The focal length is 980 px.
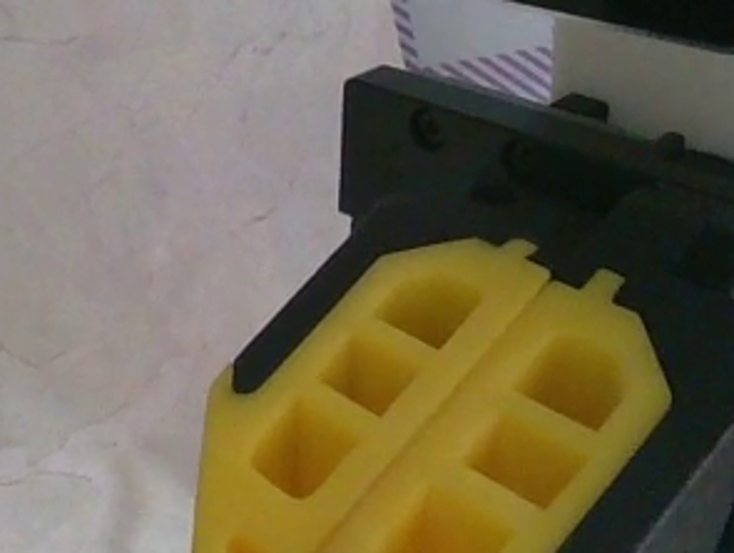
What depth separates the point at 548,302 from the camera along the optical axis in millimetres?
115

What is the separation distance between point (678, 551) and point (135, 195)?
25.2 cm

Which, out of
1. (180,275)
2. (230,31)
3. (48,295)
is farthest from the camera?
(230,31)

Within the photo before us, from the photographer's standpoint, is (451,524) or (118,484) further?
(118,484)

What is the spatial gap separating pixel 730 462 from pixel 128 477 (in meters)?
0.237

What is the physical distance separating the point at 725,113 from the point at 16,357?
194mm

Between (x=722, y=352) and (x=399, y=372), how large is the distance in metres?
0.034

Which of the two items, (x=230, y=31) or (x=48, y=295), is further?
(x=230, y=31)

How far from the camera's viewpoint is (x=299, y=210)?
45.1 cm

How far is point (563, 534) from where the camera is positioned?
96 mm

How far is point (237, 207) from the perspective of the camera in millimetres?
394

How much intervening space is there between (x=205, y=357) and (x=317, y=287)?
0.813ft

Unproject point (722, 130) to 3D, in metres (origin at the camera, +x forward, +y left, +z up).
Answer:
(0.142, -0.048, 0.019)

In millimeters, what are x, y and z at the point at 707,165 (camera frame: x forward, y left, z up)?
(142, -46, 15)

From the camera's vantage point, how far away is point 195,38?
1.211ft

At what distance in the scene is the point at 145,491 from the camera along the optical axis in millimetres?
317

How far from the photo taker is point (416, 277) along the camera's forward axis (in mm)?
120

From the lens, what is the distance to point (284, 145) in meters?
0.440

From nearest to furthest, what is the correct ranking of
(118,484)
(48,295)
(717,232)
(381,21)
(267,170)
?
(717,232)
(48,295)
(118,484)
(267,170)
(381,21)

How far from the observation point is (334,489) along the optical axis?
10.3 centimetres

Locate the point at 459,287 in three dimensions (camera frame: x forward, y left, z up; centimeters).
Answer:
(11.8, -1.0, -0.1)

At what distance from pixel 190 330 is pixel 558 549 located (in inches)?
10.66

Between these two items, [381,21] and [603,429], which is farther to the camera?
[381,21]
